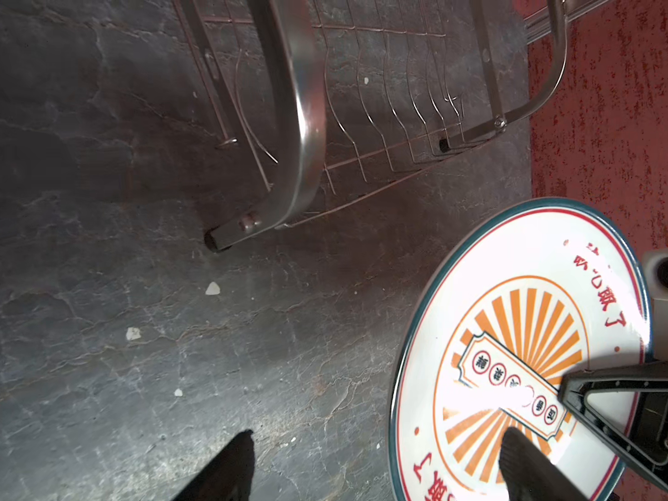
Query: To reach the top plate near (534, 304) in this image, which way should the dish rack near (361, 71) go vertically?
Result: down
Query: Please say whether the dish rack near (361, 71) appears left or right of the top plate near (534, 304) in the photo.
Result: left
Query: hey, quick one: if someone slid the top plate near (534, 304) over to the dish rack near (361, 71), would it be getting closer to the camera or farther from it?
Result: farther
